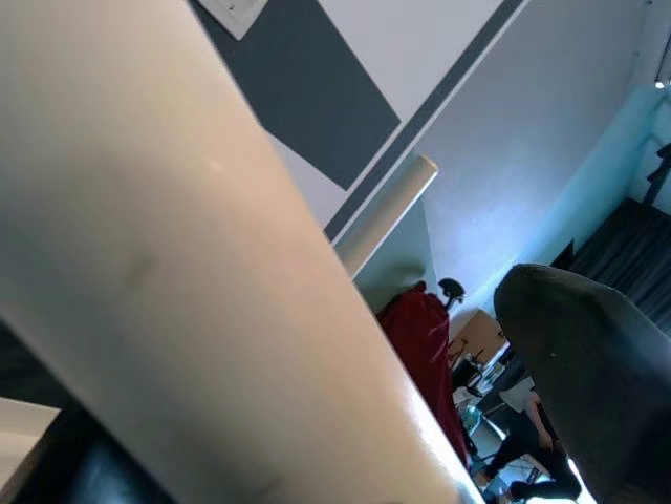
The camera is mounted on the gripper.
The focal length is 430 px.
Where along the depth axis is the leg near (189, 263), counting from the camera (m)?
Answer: Roughly 0.055 m
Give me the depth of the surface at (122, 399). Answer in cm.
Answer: Roughly 5.6 cm
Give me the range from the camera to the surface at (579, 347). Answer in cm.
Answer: Roughly 7.0 cm
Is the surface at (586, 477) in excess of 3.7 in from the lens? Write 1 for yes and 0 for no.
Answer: 0
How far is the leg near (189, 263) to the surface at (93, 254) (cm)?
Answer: Roughly 1.1 cm
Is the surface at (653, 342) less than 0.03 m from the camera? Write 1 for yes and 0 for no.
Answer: 0
